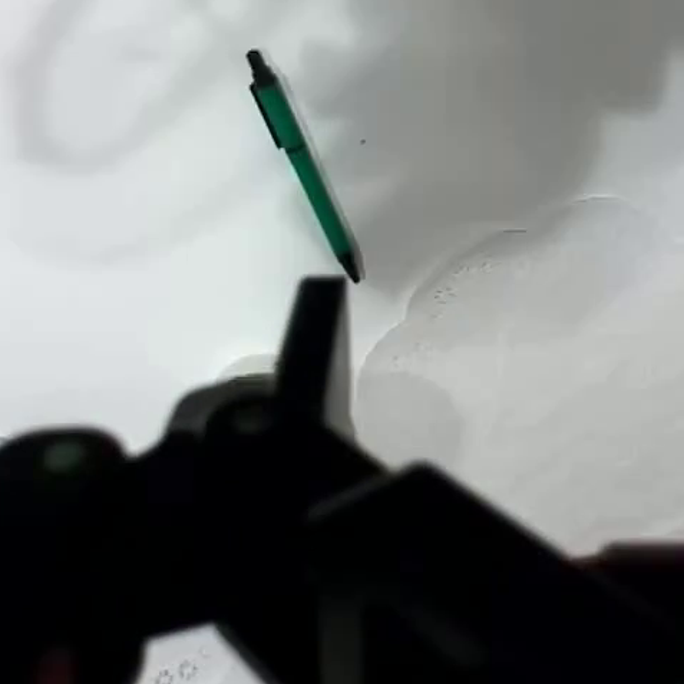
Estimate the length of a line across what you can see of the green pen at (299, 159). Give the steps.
Actual span ≈ 14.2 cm
Edges: (249, 50), (356, 282)
Apparent span = √((356 - 249)² + (282 - 50)²) = 255 px
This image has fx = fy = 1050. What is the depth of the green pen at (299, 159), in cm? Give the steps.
Distance from the camera = focal length · actual span / apparent span = 1050 · 14.2 / 255 = 58.5 cm
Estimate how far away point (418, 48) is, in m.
0.54
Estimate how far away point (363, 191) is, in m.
0.57
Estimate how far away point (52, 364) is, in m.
0.58
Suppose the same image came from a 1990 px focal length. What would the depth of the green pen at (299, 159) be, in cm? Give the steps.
Distance from the camera = focal length · actual span / apparent span = 1990 · 14.2 / 255 = 110.8 cm
